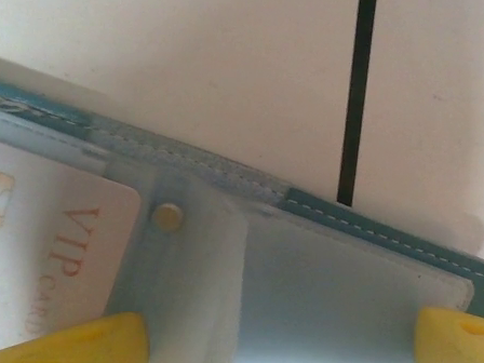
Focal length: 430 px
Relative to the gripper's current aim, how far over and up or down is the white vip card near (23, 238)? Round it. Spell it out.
left five centimetres; up two centimetres

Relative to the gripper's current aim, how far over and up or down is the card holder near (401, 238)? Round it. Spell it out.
right three centimetres; up two centimetres

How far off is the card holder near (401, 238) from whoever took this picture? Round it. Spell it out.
ten centimetres

